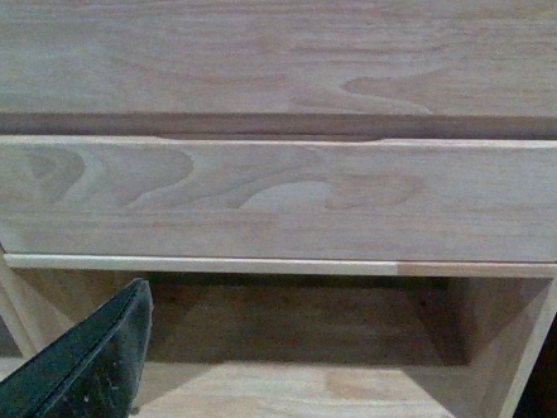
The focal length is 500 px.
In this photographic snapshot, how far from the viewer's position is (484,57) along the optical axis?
356mm

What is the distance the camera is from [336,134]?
16.70 inches

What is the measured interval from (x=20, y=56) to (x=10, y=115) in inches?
2.72

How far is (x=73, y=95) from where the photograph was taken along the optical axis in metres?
0.408

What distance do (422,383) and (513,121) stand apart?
56.2 centimetres

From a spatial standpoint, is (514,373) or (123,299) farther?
(514,373)

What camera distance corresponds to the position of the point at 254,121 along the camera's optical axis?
41.6 cm

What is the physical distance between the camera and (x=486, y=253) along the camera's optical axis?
1.593 feet

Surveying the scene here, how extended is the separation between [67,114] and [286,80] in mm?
190

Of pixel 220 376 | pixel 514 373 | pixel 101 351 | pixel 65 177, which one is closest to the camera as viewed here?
pixel 101 351

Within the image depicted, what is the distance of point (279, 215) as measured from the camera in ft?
1.559

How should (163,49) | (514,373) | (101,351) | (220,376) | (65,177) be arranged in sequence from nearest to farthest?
1. (101,351)
2. (163,49)
3. (65,177)
4. (514,373)
5. (220,376)

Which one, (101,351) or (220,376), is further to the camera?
(220,376)

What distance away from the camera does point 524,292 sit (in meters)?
0.581

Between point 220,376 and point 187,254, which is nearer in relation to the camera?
point 187,254

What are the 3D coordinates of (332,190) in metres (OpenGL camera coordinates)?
(0.049, 0.017, -0.451)

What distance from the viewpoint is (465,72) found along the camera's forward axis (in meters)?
0.365

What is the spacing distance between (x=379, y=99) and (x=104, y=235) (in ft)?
0.996

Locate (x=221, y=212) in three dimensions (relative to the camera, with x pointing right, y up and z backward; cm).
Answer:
(-5.3, -0.3, -47.9)

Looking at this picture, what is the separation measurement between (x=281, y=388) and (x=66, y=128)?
0.572 metres

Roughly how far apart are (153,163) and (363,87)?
195 mm

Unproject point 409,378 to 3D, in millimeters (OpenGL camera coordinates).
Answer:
(220, -283, -838)

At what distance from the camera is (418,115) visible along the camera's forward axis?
40.1 centimetres
